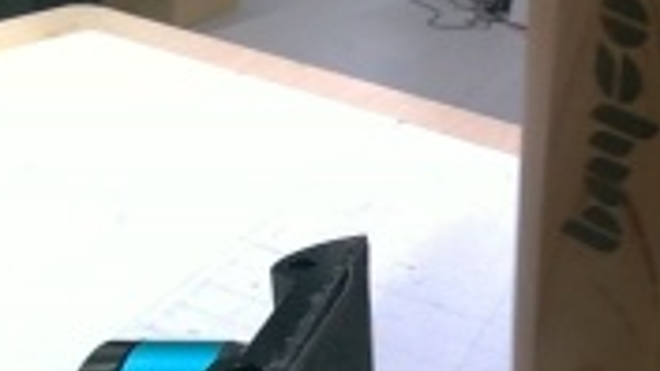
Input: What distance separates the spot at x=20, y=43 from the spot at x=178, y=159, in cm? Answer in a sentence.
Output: The actual distance between the spot at x=20, y=43 and the spot at x=178, y=159 is close to 20.8 cm.
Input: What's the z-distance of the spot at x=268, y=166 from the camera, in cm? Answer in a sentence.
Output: The spot at x=268, y=166 is at a depth of 48.4 cm.
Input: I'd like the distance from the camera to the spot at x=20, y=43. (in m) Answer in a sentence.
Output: The distance from the camera to the spot at x=20, y=43 is 0.622 m.
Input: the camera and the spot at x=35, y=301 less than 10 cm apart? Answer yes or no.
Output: no
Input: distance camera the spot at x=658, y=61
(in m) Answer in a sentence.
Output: Measured from the camera, the spot at x=658, y=61 is 0.078 m away.
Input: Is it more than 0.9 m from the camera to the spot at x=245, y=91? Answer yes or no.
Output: no
